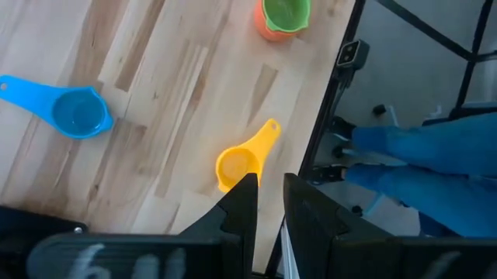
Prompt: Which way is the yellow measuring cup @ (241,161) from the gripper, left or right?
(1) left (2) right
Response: (1)

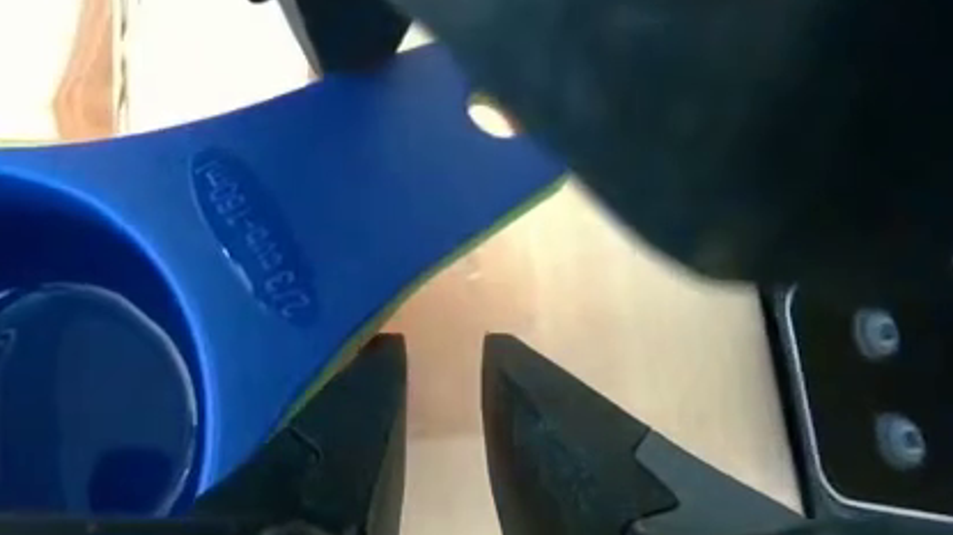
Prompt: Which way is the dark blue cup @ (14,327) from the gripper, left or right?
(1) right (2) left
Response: (2)

